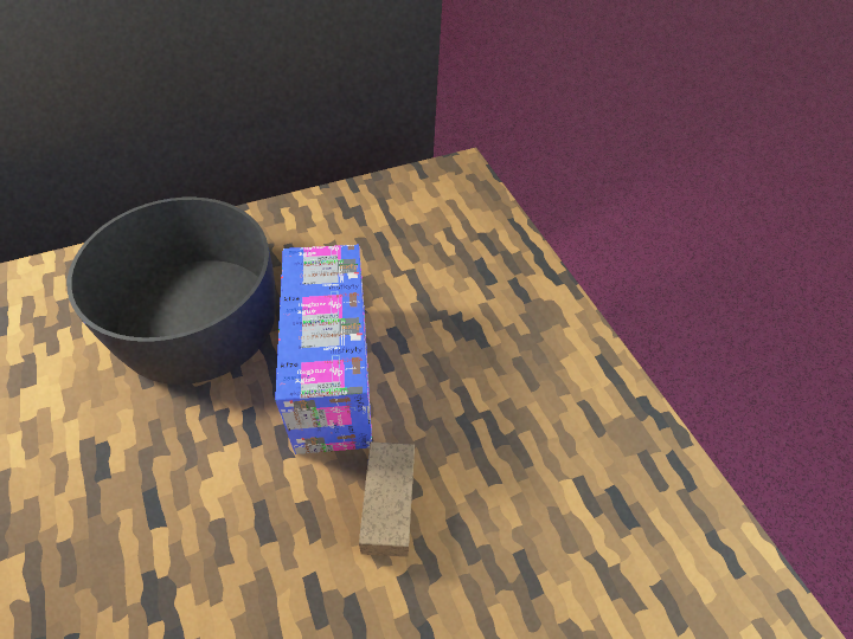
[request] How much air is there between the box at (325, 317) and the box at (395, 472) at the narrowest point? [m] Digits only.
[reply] 0.01
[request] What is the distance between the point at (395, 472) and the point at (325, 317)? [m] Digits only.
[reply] 0.17
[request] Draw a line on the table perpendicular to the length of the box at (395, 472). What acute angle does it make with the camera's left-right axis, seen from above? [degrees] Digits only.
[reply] 0
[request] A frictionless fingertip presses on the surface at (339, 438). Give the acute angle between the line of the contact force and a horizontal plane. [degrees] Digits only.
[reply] 0
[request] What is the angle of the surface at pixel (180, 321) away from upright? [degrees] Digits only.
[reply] 90
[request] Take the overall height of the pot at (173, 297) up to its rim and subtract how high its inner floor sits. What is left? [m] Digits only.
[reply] 0.10
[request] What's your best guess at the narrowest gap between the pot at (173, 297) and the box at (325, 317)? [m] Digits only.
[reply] 0.02
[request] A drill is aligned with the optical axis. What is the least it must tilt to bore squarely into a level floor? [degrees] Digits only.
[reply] 36
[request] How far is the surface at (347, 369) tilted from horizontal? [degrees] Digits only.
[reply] 0
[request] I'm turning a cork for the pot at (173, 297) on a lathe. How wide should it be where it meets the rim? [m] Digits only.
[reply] 0.20
